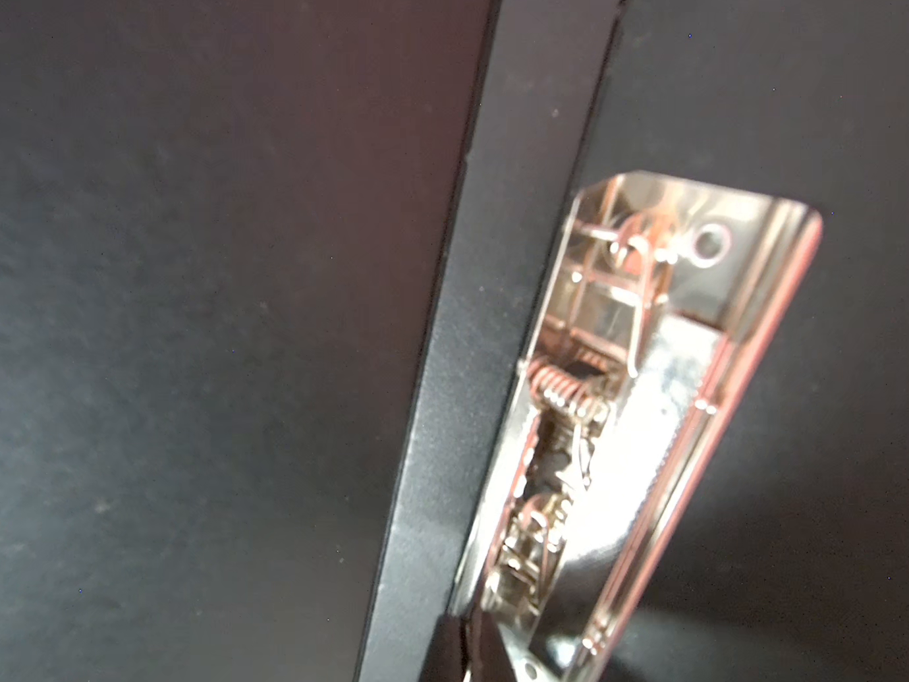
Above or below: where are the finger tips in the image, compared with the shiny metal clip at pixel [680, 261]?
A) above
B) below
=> B
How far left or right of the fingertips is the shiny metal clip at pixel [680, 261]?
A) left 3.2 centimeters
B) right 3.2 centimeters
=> B
